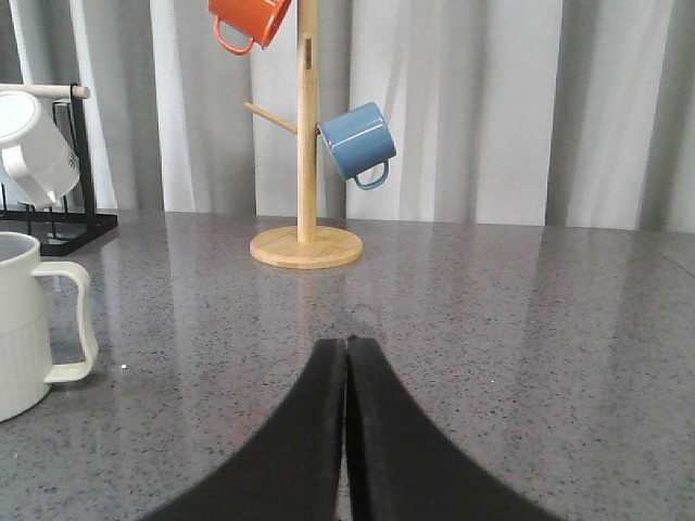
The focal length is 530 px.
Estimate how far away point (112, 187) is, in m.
0.779
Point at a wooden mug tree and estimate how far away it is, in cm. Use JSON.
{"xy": [302, 246], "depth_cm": 60.7}
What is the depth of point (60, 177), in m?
0.582
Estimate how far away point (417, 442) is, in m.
0.072
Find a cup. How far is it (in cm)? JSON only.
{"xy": [358, 140], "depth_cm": 56.4}
